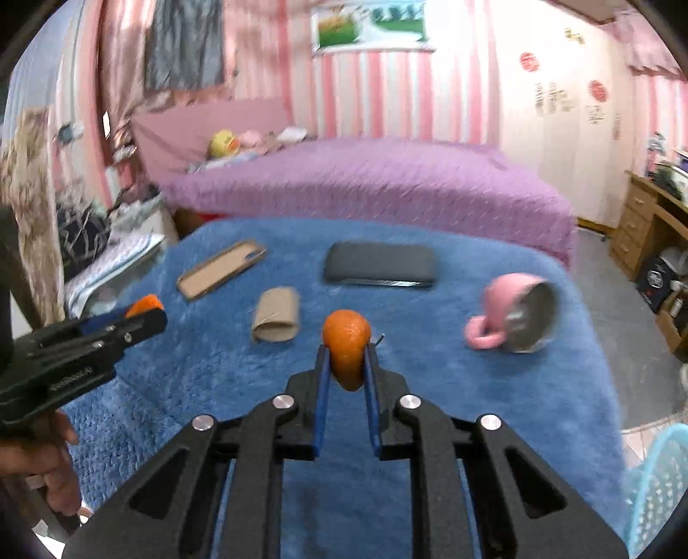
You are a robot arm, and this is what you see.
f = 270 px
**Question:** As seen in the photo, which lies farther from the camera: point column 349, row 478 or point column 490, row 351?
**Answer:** point column 490, row 351

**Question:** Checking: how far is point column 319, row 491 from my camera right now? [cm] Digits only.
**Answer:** 14.8

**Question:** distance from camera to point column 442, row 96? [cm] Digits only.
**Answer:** 206.6

